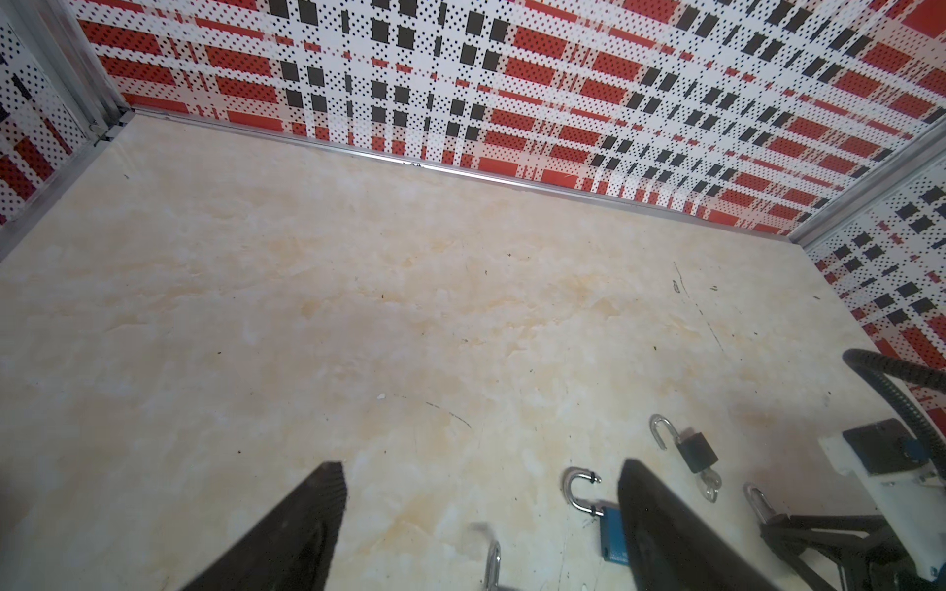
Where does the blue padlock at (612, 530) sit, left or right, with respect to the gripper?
right
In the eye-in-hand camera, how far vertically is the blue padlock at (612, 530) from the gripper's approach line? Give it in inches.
down 8.2
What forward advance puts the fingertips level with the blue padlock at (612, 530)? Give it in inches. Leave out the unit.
4.1
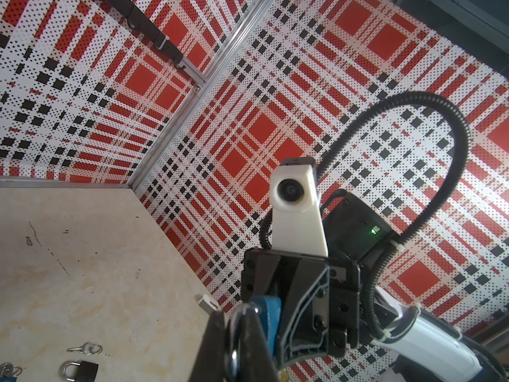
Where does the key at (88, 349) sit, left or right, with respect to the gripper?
left
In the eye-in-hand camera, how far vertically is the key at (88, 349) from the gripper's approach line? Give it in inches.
down 12.5
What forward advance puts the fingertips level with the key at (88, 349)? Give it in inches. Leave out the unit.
7.3
